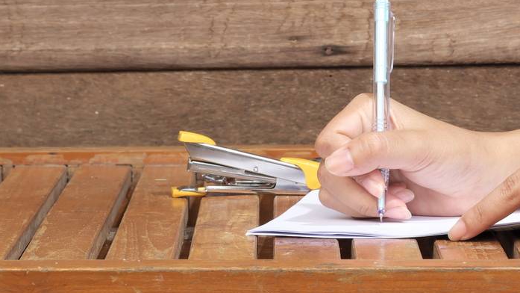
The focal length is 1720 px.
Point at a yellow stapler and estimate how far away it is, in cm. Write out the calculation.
Pixel: (242, 170)
Edges: (188, 164), (319, 182)
Apparent size = sqrt((319 - 188)^2 + (182 - 164)^2) = 132 px
Physical size ≈ 9.0 cm
Distance = focal length * physical size / apparent size = 1720 * 9.0 / 132 = 117.3 cm
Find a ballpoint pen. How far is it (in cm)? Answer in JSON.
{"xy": [381, 80], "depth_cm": 106.5}
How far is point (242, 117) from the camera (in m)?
1.45
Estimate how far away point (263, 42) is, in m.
1.44
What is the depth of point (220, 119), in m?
1.44
